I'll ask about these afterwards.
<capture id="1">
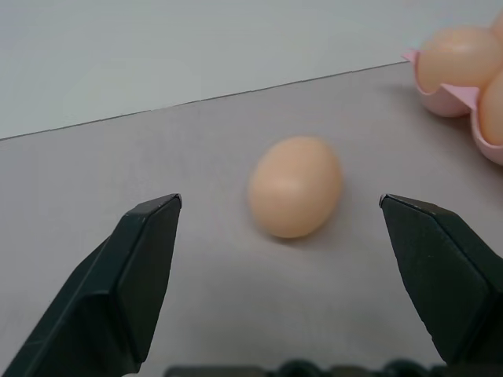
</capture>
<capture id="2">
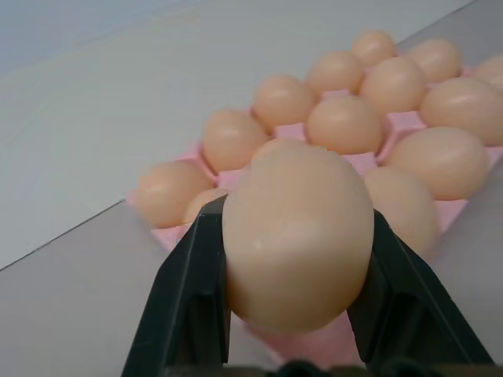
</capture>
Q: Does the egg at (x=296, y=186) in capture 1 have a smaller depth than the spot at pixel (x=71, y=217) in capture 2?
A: Yes.
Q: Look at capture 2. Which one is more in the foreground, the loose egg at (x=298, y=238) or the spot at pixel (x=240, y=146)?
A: The loose egg at (x=298, y=238).
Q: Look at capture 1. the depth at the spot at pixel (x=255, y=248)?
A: 14.3 centimeters.
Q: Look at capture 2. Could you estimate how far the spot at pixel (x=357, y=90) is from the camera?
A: 20.4 centimeters.
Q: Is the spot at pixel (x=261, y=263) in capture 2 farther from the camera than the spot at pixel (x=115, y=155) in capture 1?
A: No.
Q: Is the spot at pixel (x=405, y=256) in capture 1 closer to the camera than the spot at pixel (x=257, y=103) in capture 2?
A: Yes.
